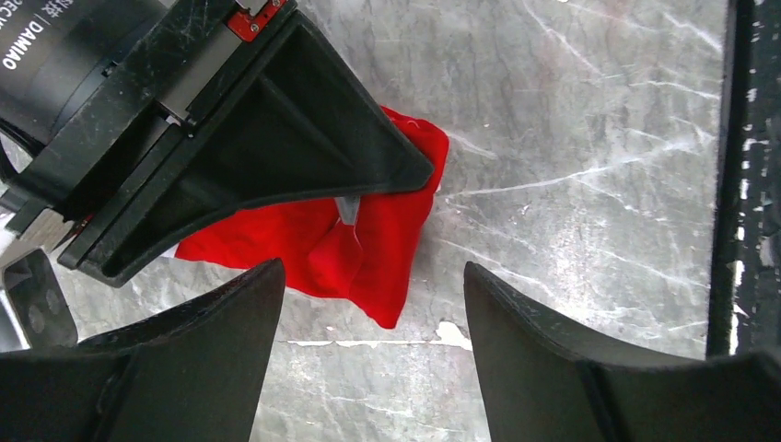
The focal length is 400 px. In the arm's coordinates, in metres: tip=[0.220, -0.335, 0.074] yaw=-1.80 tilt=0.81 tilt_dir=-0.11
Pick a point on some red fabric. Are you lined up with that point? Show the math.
Red fabric: at (348, 261)
Where the gripper would land if lowered straight down: (380, 260)
Gap right in the picture ≈ -0.015 m
Gap up in the picture ≈ -0.001 m
Picture right, in the arm's axes = (cos(yaw), sin(yaw)) = (cos(-1.80), sin(-1.80)) = (-0.227, -0.974)
Picture up, in the arm's axes = (-sin(yaw), cos(yaw)) = (0.974, -0.227)
Move = gap right × picture right + gap up × picture up = -0.015 × (-0.227, -0.974) + (-0.001) × (0.974, -0.227) = (0.002, 0.015) m
New position = tip + move = (0.220, -0.335) + (0.002, 0.015) = (0.222, -0.320) m
Length of the move = √(0.002² + 0.015²) = 0.015 m
Lined up (within 0.02 m)? 0.015 < 0.02, so yes
